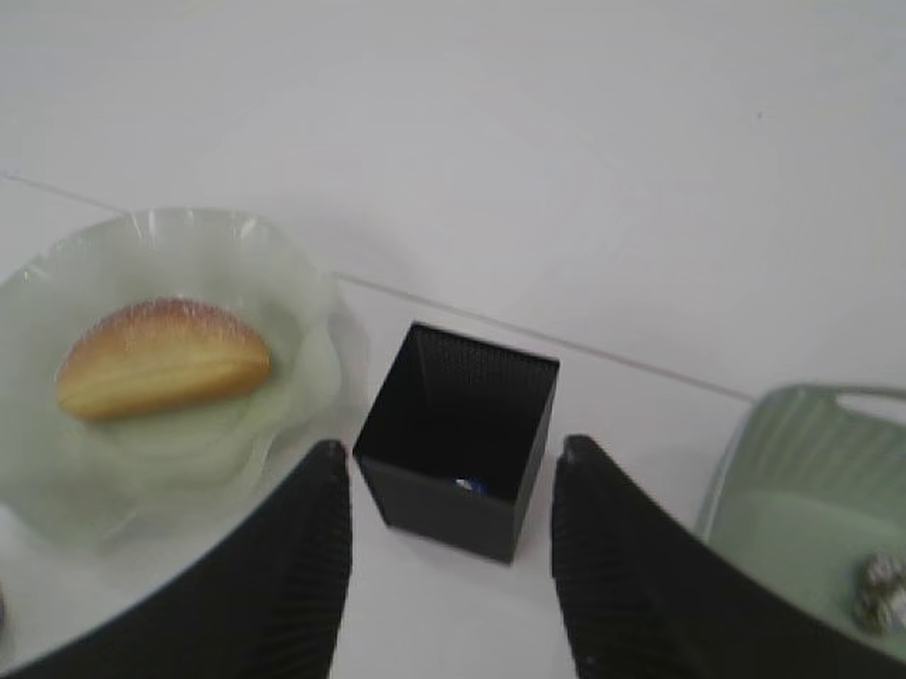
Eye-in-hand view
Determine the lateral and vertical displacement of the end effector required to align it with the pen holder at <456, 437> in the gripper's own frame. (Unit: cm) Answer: 0.8 cm to the right, then 15.4 cm down
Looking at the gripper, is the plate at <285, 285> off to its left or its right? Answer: Left
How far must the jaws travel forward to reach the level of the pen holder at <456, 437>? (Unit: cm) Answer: About 23.0 cm
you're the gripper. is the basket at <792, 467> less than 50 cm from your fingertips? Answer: Yep
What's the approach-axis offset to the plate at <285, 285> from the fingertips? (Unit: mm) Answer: About 304 mm
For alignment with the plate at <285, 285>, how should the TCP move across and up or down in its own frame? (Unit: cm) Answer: 9.6 cm to the left, then 8.9 cm down
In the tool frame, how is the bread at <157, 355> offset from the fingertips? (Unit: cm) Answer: 15.2 cm to the left, then 10.2 cm down, then 23.6 cm forward
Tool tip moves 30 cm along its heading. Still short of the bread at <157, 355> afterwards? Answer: Nope
